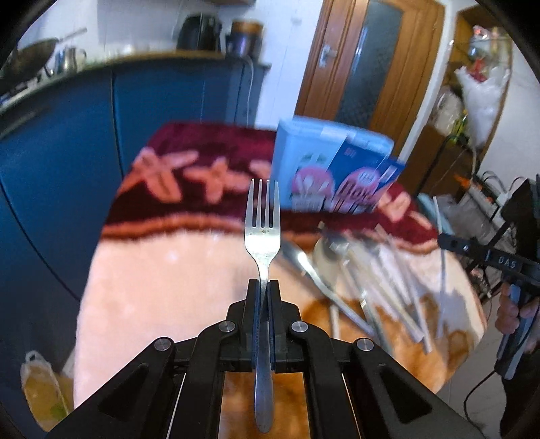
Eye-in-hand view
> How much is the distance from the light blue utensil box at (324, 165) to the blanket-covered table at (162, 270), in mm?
205 mm
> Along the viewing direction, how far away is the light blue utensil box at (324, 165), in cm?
22.6 cm
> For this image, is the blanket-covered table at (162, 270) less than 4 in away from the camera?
Nope
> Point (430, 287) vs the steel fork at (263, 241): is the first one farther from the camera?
Yep
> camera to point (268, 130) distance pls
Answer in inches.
19.1 in
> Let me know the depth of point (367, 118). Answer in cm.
121.5 cm
